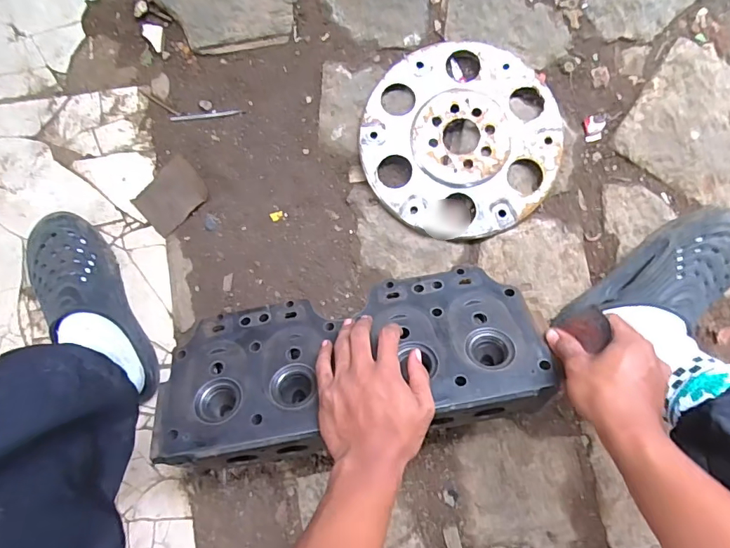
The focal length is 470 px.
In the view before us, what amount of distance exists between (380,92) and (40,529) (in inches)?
23.33

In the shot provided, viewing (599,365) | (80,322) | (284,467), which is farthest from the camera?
(284,467)

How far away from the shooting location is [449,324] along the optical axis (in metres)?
0.532

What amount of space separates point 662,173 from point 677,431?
0.355 meters

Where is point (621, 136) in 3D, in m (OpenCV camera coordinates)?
(0.347, -0.186, 0.659)

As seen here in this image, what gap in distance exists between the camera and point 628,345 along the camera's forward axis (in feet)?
1.422

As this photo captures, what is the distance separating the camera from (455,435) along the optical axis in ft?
2.140

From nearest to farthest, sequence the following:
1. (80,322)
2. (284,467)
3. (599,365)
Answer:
(599,365) → (80,322) → (284,467)

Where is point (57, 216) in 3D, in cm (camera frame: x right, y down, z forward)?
(-40.0, -7.5, 59.2)

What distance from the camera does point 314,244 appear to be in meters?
0.651

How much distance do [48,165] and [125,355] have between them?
300 mm

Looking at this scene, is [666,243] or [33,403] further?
[666,243]

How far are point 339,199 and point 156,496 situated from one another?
48.7 cm

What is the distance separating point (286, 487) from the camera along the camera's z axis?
618mm

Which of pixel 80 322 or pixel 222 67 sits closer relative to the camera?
pixel 80 322

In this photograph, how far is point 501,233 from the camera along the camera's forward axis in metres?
0.645

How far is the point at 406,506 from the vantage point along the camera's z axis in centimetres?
64.0

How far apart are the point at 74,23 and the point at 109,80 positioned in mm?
98

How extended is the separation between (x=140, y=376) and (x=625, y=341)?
55.7 centimetres

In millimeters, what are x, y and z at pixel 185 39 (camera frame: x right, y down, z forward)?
(-255, -331, 653)

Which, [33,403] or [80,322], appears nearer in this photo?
[33,403]

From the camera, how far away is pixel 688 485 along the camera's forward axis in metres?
0.333

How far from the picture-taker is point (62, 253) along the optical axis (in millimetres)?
586
